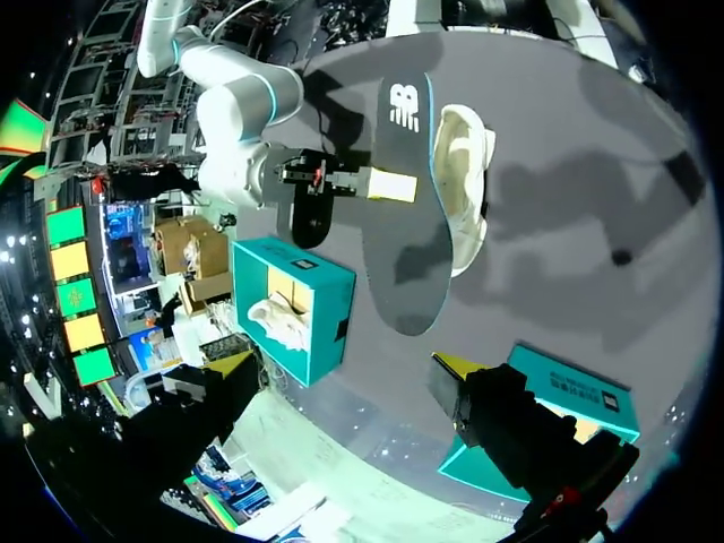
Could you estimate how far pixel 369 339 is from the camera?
591 millimetres

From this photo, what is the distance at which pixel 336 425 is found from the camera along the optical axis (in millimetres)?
1993

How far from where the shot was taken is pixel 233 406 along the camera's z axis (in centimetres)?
7.5

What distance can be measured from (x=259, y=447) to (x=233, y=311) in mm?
3349

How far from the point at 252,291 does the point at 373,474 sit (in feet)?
8.002

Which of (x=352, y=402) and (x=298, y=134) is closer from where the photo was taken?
(x=298, y=134)

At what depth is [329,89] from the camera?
0.502 metres

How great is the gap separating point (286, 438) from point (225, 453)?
3.368 meters

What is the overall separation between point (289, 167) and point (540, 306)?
44.7 cm

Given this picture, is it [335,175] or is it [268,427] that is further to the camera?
[268,427]

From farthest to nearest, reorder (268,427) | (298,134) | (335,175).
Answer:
(268,427) → (298,134) → (335,175)

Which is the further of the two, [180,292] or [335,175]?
[180,292]

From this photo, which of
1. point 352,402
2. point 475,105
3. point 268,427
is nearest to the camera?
point 475,105

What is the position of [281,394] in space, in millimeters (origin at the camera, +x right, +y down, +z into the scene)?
(-885, 1502, 2547)

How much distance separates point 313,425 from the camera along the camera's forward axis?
7.436 ft

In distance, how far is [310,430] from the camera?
234.9cm

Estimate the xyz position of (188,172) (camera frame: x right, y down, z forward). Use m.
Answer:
(-2.219, -1.317, 2.454)

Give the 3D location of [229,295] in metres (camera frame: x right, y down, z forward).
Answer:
(-1.598, 0.322, 2.770)

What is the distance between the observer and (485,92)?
0.987 ft

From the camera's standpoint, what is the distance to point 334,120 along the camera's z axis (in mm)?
519

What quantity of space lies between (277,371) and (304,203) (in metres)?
2.661

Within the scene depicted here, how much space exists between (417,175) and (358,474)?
3.055 m

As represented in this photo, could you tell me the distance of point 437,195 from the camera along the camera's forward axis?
0.598ft
